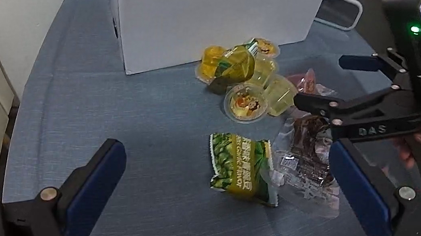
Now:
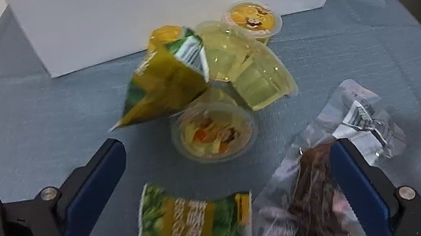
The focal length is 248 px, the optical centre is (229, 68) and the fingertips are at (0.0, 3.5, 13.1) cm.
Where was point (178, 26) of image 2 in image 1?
[221, 47]
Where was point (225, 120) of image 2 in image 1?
[255, 95]
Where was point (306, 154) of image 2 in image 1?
[296, 121]
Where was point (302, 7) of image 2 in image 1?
[291, 40]
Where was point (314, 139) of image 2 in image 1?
[302, 114]
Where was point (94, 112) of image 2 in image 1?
[165, 99]
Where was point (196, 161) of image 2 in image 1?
[236, 124]
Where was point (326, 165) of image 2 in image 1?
[309, 127]
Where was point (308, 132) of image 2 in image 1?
[297, 111]
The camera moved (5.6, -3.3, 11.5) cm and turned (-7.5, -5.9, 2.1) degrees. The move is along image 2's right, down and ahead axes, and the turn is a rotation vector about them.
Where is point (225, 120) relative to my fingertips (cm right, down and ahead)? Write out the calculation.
In image 1: (255, 95)
Lens distortion: small
Without the rotation = (255, 95) rotated by (7.5, 5.9, -2.1) degrees = (281, 61)
Parallax in y = 61 - 120 = -59 px
Pixels from centre = 61 - 68 = -7 px
Depth = (focal length * move down - pixels from centre * move ahead) / parallax = (248 * (-3.3) - (-7) * 11.5) / (-59) = (-818.4 - (-80.5)) / (-59) = -737.9 / (-59) = 12.5 cm
Right of the camera = (x - centre x) * depth / focal length = (225 - 229) * 12.5 / 248 = -0.2 cm
Down from the camera = (y - centre y) * depth / focal length = (120 - 68) * 12.5 / 248 = 2.6 cm
Offset = (right, down, depth) - fingertips = (-0.2, 2.6, 12.5) - (0.0, 3.5, 13.1) = (-0.2, -0.9, -0.6) cm
Is that point where the fingertips would close? yes
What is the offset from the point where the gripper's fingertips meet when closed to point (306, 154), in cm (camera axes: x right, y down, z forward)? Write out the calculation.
In image 1: (296, 121)
Lens distortion: significant, but it mostly cancels in the depth
Without the rotation = (296, 121) rotated by (7.5, 5.9, -2.1) degrees = (324, 86)
Parallax in y = 86 - 154 = -68 px
Pixels from centre = 86 - 68 = 18 px
Depth = (focal length * move down - pixels from centre * move ahead) / parallax = (248 * (-3.3) - 18 * 11.5) / (-68) = (-818.4 - 207) / (-68) = -1025.4 / (-68) = 15.1 cm
Right of the camera ≈ 5.0 cm
Down from the camera ≈ 5.6 cm
Offset = (right, down, depth) - fingertips = (5.0, 5.6, 15.1) - (0.0, 3.5, 13.1) = (5.0, 2.1, 2.0) cm
Is that point where the fingertips would close? no
